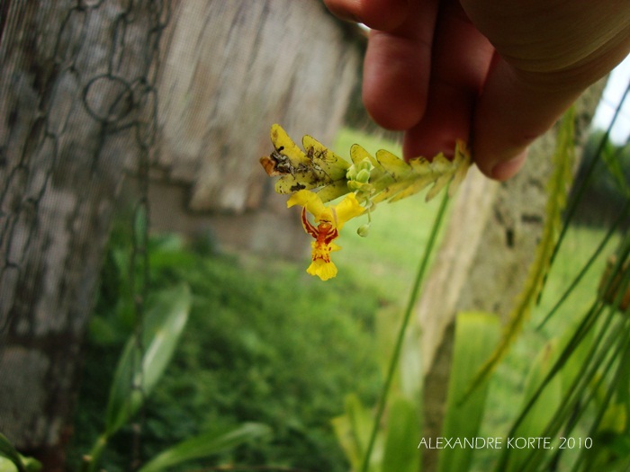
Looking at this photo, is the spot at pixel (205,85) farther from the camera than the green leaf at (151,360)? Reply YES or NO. YES.
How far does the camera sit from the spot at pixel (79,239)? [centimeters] 70.4 centimeters.
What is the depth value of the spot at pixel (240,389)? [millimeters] 952 millimeters.
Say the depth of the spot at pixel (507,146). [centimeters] 50.2 centimeters.
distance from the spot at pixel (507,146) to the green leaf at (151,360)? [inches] 14.2 inches.
